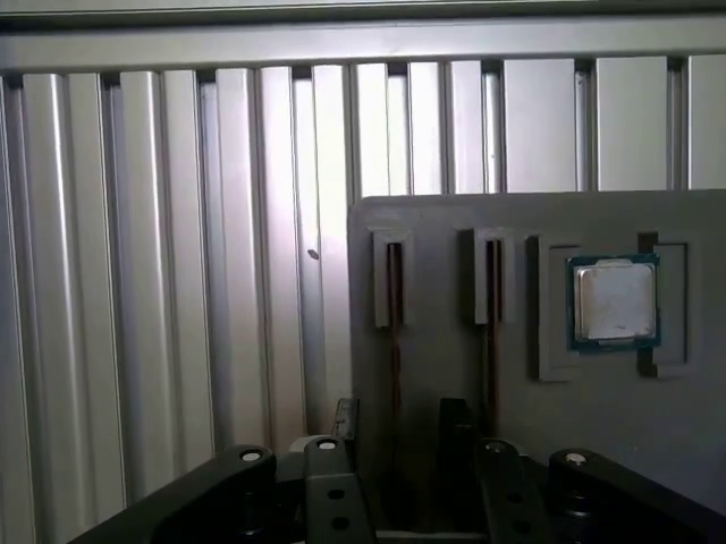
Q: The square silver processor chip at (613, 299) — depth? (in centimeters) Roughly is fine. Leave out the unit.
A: 17
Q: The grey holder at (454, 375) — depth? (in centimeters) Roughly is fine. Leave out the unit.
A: 19
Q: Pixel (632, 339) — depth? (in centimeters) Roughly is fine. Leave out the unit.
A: 18
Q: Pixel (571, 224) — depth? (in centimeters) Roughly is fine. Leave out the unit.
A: 18
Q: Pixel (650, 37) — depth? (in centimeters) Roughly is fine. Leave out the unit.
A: 19
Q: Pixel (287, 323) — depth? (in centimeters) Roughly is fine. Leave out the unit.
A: 19
